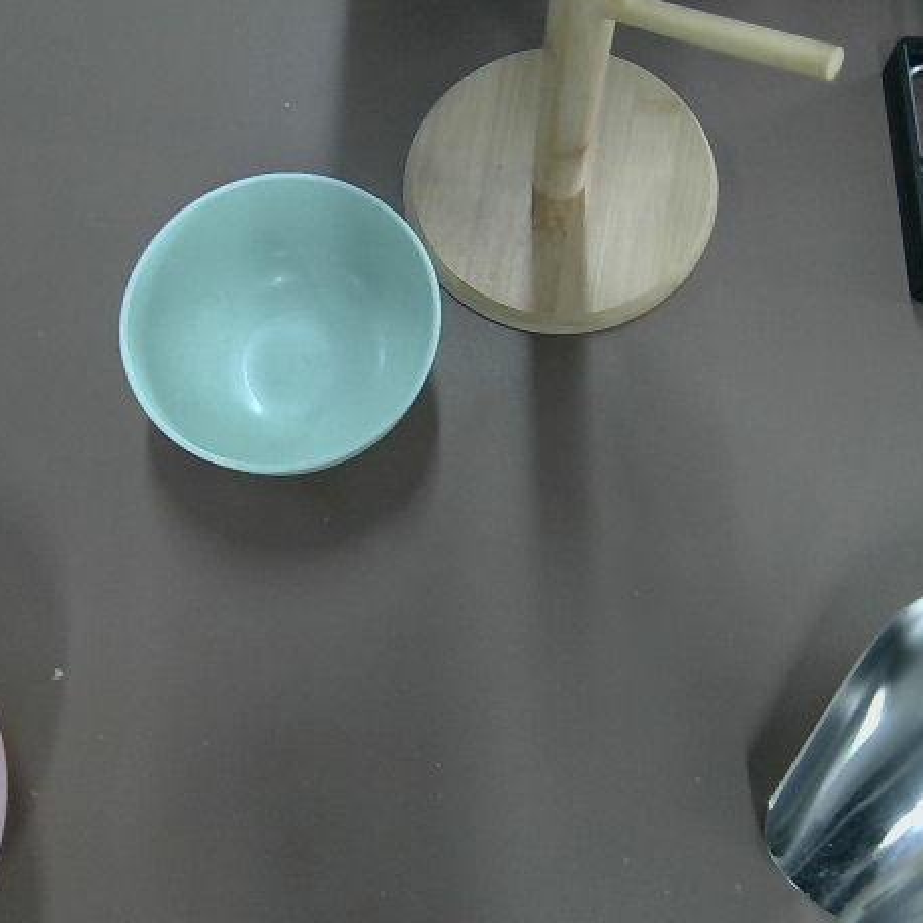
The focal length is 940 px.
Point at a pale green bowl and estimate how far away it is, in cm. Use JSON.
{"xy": [282, 316], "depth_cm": 44.1}
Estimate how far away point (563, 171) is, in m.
0.422
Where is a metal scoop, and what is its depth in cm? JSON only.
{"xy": [917, 800], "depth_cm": 35.7}
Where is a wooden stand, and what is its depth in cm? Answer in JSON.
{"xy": [561, 183], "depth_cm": 43.3}
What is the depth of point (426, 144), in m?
0.462
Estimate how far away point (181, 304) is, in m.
0.418
